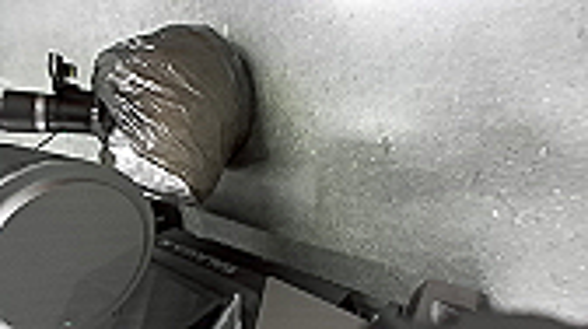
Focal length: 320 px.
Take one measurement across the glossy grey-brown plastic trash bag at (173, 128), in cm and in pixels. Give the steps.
Actual size ~ 24.2 cm
Edge pixels: (173, 26), (173, 190)
Size in pixels = 190 - 26 = 164 px
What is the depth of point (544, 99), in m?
0.328
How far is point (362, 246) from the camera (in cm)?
45.9
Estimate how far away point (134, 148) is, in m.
0.426
